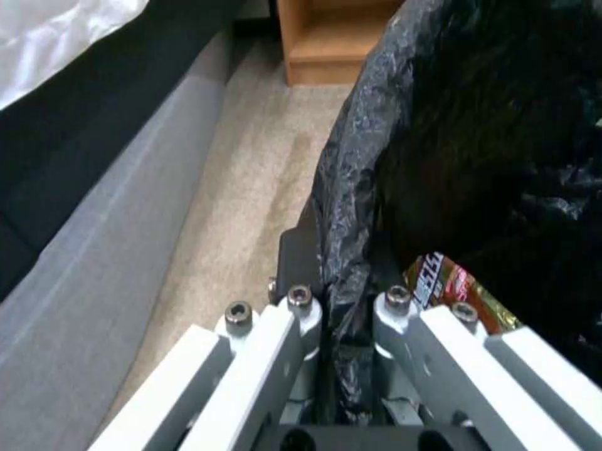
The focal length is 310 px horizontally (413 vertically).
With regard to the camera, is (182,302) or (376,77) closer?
(376,77)

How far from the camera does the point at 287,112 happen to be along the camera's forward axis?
0.832 meters

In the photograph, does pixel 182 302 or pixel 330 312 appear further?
pixel 182 302

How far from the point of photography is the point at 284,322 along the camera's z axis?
0.081 m

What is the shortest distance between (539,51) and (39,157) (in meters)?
0.467

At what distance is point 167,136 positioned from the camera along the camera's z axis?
0.563 metres

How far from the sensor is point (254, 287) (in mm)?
523

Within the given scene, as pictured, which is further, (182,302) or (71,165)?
(182,302)

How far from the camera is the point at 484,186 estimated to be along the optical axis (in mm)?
188

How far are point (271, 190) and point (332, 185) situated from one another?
0.560m

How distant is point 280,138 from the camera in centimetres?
76.6

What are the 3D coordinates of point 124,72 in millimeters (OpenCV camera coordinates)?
(-266, -173, 464)

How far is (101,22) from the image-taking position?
37.2 cm

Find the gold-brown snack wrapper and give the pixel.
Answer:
(461, 297)

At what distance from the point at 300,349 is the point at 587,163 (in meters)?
0.180

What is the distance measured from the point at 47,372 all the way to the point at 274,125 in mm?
601

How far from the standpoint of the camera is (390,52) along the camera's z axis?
0.108 m

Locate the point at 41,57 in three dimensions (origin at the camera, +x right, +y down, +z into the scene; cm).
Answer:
(-26.2, -12.7, 30.9)
